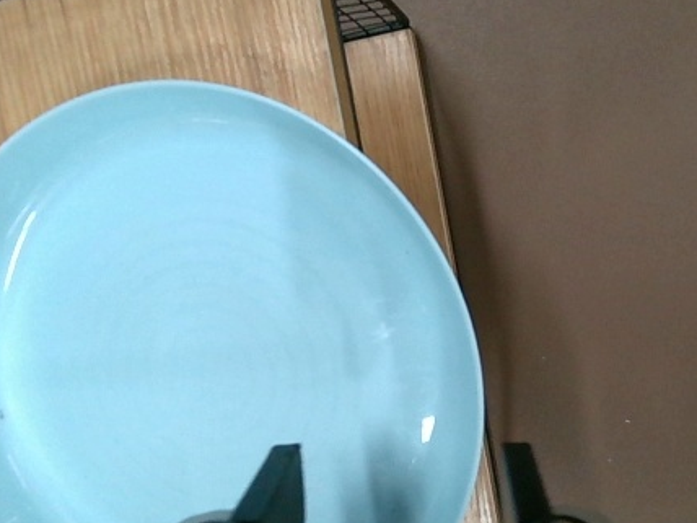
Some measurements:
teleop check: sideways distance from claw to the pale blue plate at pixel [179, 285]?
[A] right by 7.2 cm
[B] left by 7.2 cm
[B] left by 7.2 cm
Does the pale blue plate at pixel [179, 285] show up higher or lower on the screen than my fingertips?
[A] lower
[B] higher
[B] higher
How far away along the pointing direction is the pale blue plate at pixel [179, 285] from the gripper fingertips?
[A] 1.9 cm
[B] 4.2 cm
[B] 4.2 cm
